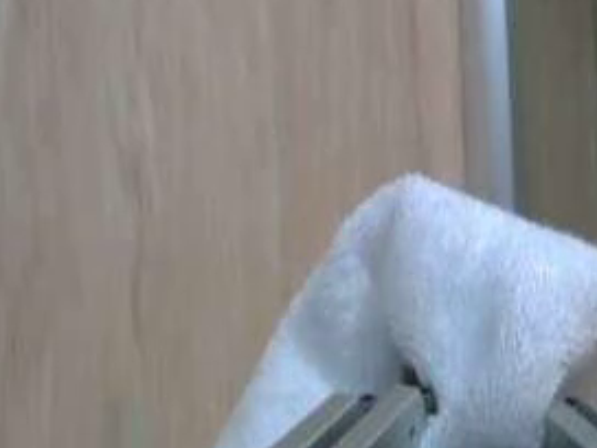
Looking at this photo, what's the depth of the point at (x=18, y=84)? 0.265 meters
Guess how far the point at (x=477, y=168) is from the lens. 0.574 meters
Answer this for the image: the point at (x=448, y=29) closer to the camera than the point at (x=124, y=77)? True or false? False
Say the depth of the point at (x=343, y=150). 0.426 meters
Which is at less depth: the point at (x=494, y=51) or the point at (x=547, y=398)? The point at (x=547, y=398)
